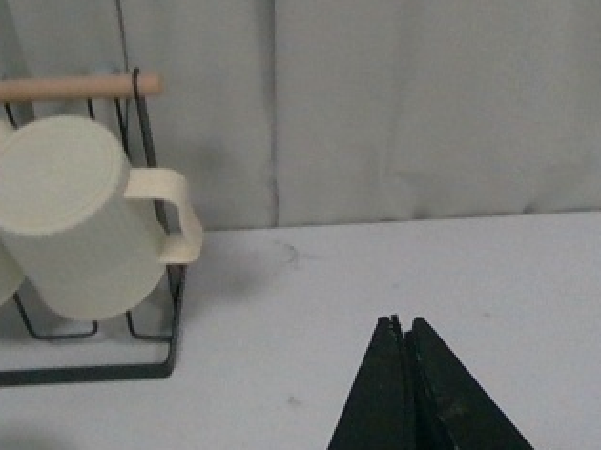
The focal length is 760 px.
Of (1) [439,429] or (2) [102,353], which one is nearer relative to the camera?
(1) [439,429]

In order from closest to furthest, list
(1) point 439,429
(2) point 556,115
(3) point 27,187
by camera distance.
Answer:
(1) point 439,429 → (3) point 27,187 → (2) point 556,115

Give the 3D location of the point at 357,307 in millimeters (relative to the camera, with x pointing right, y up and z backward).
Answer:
(40, -57, -534)

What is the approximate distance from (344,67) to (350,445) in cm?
44.9

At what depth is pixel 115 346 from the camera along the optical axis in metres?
0.505

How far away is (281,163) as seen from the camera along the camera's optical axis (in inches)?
22.20

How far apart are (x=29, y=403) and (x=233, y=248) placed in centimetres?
18.8

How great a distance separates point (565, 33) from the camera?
0.496 meters

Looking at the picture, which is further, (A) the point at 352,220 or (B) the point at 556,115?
(A) the point at 352,220

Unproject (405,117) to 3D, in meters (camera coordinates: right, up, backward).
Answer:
(0.075, 0.077, -0.537)

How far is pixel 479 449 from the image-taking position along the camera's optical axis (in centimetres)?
7.5

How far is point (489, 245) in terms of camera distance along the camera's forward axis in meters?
0.587

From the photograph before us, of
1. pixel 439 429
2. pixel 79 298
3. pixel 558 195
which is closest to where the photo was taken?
pixel 439 429

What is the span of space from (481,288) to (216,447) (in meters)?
0.220

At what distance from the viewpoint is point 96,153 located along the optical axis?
0.392 metres

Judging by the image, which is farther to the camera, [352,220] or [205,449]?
[352,220]

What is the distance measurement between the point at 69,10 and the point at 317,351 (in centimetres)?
26.8

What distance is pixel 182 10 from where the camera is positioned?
47.7 centimetres

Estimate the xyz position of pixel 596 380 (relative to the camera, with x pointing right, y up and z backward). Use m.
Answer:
(0.184, -0.096, -0.477)

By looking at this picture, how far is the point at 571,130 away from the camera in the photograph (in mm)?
551

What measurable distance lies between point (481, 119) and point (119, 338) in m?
0.293

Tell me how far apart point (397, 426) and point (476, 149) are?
19.85 inches

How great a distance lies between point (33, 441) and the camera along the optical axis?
17.81 inches
